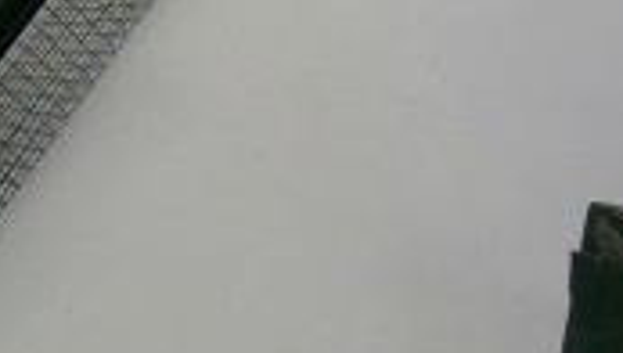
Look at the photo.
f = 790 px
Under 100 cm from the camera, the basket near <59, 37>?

yes

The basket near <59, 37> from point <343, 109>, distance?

28.4 cm

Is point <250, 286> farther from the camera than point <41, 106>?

no

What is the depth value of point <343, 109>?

32.6 cm

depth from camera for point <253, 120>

35.4 cm

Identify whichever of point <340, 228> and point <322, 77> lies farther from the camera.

point <322, 77>

